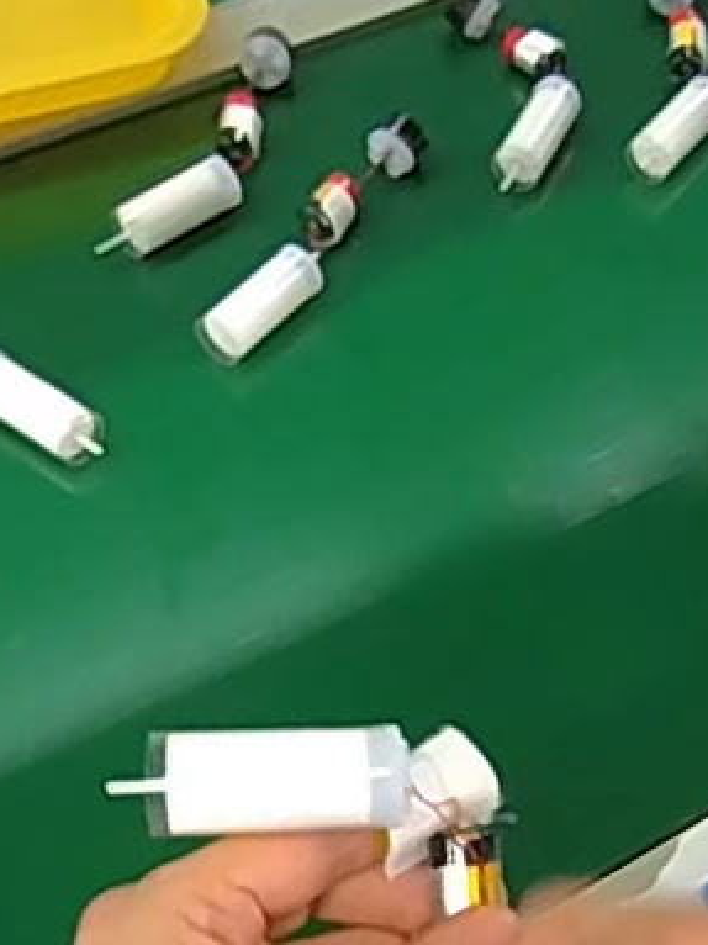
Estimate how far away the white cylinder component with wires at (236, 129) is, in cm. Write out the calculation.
Endpoints: (274, 26), (99, 257)
True size: about 12.2 cm
Size in pixels = sqrt((274 - 99)^2 + (257 - 26)^2) = 290 px
Focal length: about 1390 px
Depth = focal length * true size / size in pixels = 1390 * 12.2 / 290 = 58.5 cm
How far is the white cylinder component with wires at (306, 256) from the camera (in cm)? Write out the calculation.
Endpoints: (419, 125), (216, 356)
True size: about 12.4 cm
Size in pixels = sqrt((419 - 216)^2 + (356 - 125)^2) = 308 px
Depth = focal length * true size / size in pixels = 1390 * 12.4 / 308 = 56.0 cm
